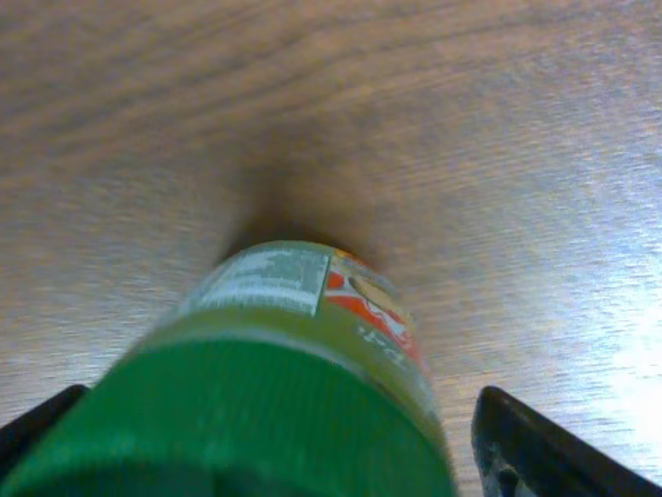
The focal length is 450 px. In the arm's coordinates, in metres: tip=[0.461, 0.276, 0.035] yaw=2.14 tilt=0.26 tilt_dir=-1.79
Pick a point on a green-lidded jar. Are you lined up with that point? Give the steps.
Green-lidded jar: at (265, 401)
Spot straight below the gripper: (303, 334)
Error right in the picture ≈ 0.005 m (measured parallel to the ground, though from here the point appears left of the landing spot)
Error up in the picture ≈ 0.024 m (measured parallel to the ground, though from here the point appears below the landing spot)
Picture right, in the arm's axes = (cos(yaw), sin(yaw)) = (cos(2.14), sin(2.14)) = (-0.539, 0.842)
Picture up, in the arm's axes = (-sin(yaw), cos(yaw)) = (-0.842, -0.539)
Move = error right * picture right + error up * picture up = 0.005 * (-0.539, 0.842) + 0.024 * (-0.842, -0.539) = (-0.023, -0.009) m
Target = tip + move = (0.461, 0.276) + (-0.023, -0.009) = (0.438, 0.267) m
Distance to move = sqrt((-0.023)^2 + (-0.009)^2) = 0.025 m
Lined up (within 0.02 m)? 0.025 >= 0.02, so no
